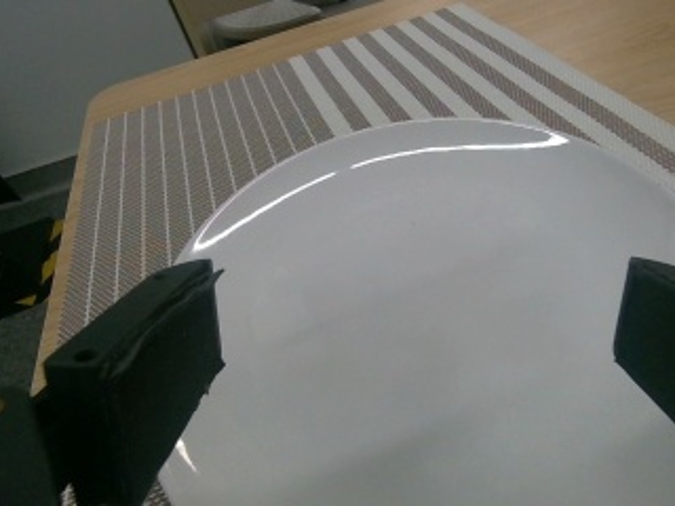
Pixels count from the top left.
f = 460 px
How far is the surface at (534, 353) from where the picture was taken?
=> 0.147 m
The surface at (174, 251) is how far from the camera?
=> 0.228 m
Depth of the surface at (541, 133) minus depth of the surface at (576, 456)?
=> 0.079 m
